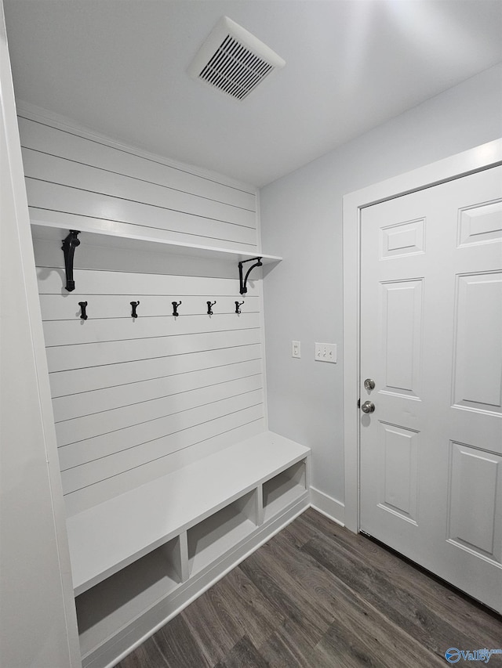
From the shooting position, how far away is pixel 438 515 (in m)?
1.48

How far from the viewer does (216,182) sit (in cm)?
201

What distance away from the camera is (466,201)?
4.24 feet

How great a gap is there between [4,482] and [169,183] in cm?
173

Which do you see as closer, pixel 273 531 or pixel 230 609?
pixel 230 609

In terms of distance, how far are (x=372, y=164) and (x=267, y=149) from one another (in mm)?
620

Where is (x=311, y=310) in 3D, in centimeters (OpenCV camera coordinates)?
(42, -16, 197)

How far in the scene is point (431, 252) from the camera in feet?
4.63

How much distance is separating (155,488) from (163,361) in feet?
2.47

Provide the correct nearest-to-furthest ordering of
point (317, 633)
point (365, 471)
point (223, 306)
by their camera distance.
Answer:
point (317, 633) < point (365, 471) < point (223, 306)

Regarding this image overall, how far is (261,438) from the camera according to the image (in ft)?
7.48

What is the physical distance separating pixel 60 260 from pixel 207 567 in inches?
69.1

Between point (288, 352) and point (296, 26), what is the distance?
1697 mm

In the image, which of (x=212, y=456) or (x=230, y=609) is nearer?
(x=230, y=609)

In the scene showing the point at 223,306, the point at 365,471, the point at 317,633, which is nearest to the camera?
the point at 317,633

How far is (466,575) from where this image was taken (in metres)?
1.39

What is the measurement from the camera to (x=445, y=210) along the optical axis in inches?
53.4

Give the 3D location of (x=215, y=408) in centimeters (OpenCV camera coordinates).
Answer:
(-26, 54, 206)

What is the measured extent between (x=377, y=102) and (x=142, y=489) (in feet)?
7.90

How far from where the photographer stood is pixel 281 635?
4.16 ft

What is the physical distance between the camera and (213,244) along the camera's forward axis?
2.01 meters

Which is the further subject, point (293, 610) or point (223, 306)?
point (223, 306)

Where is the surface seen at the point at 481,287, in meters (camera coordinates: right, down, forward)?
(1.03, -0.21, 1.28)
